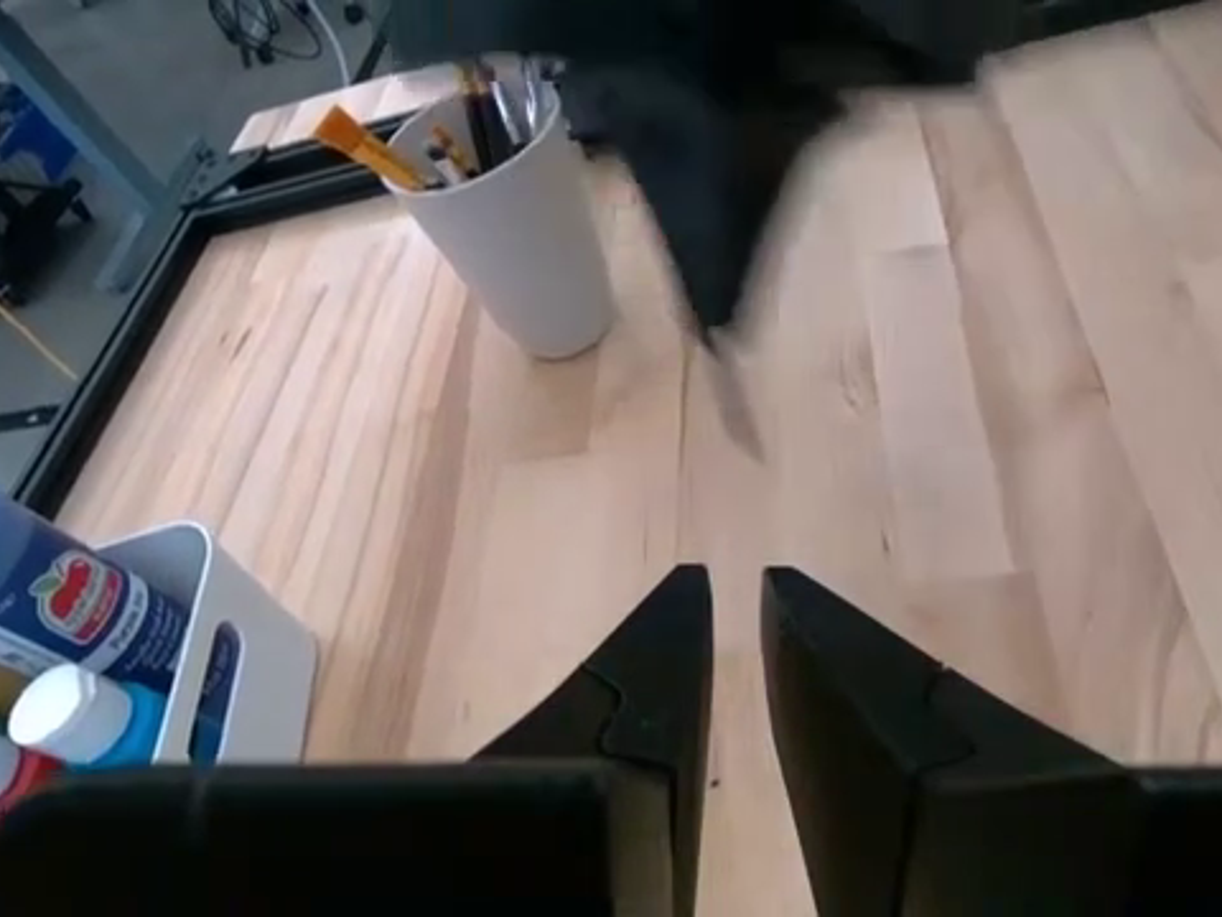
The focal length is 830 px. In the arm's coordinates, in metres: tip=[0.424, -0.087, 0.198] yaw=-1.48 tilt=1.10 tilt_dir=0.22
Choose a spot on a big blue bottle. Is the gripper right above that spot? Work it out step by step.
Big blue bottle: at (1, 602)
Spot straight below the gripper: below the image
Error right in the image ≈ -0.259 m
Error up in the image ≈ 0.089 m
Image right, in the arm's axes = (cos(yaw), sin(yaw)) = (cos(-1.48), sin(-1.48)) = (0.091, -0.996)
Image up, in the arm's axes = (-sin(yaw), cos(yaw)) = (0.996, 0.091)
Move = error right · image right + error up · image up = -0.259 · (0.091, -0.996) + 0.089 · (0.996, 0.091) = (0.065, 0.266) m
Target = tip + move = (0.424, -0.087) + (0.065, 0.266) = (0.489, 0.179) m
Distance to move = √(0.065² + 0.266²) = 0.274 m
Lined up (within 0.02 m)? 0.274 ≥ 0.02, so no
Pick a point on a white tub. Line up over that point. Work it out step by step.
White tub: at (225, 668)
Spot straight below the gripper: below the image
Error right in the image ≈ -0.216 m
Error up in the image ≈ 0.090 m
Image right, in the arm's axes = (cos(yaw), sin(yaw)) = (cos(-1.48), sin(-1.48)) = (0.091, -0.996)
Image up, in the arm's axes = (-sin(yaw), cos(yaw)) = (0.996, 0.091)
Move = error right · image right + error up · image up = -0.216 · (0.091, -0.996) + 0.090 · (0.996, 0.091) = (0.070, 0.223) m
Target = tip + move = (0.424, -0.087) + (0.070, 0.223) = (0.494, 0.136) m
Distance to move = √(0.070² + 0.223²) = 0.234 m
Lined up to begin with (within 0.02 m)? 0.234 ≥ 0.02, so no
